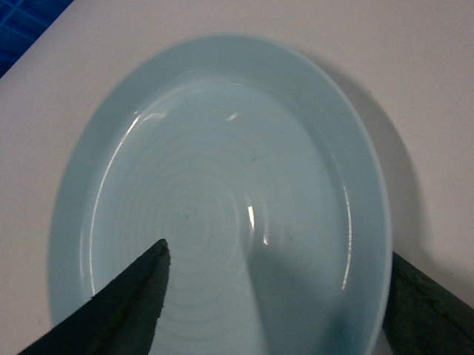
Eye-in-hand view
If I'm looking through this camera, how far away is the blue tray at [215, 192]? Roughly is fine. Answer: 14 centimeters
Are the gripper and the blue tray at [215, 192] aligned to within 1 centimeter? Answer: no
